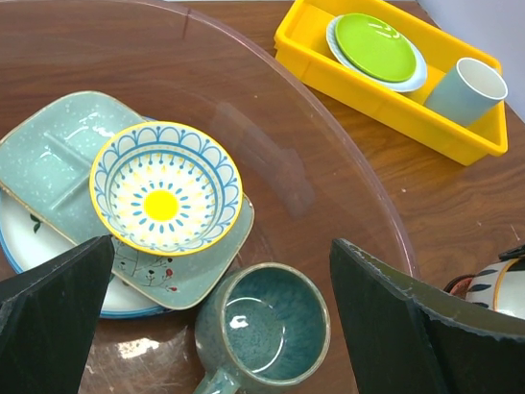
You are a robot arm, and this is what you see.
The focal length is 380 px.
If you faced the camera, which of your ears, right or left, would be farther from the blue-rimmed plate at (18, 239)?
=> Left.
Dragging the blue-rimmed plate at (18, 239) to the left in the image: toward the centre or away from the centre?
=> Away from the centre.
